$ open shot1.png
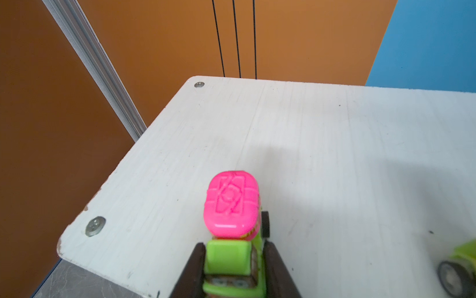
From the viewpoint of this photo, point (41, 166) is 42.8 centimeters away.
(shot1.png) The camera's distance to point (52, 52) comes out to 40.7 centimeters.
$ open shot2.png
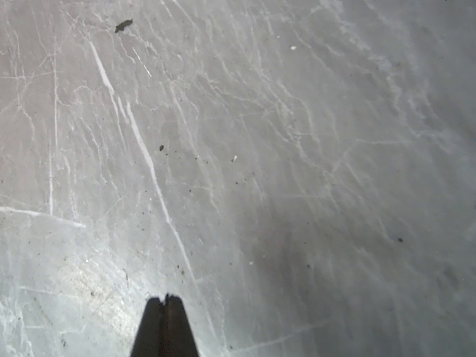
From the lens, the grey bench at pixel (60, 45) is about 16.0 centimeters away.
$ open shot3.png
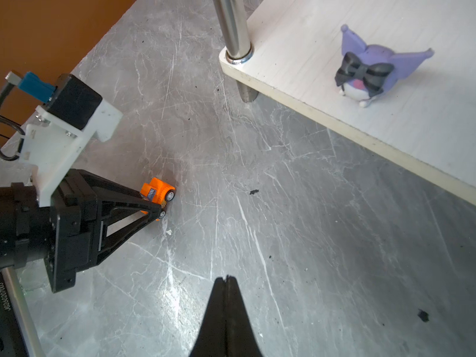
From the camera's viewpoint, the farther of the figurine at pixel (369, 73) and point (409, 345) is point (409, 345).
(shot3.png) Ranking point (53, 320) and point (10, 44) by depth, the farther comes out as point (10, 44).
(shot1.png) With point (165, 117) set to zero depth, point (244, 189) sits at -10.4 centimeters.
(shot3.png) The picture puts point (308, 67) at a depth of 18.6 centimeters.
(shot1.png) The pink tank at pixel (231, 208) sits 8.1 centimeters from the camera.
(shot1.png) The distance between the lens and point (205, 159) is 15.0 centimeters.
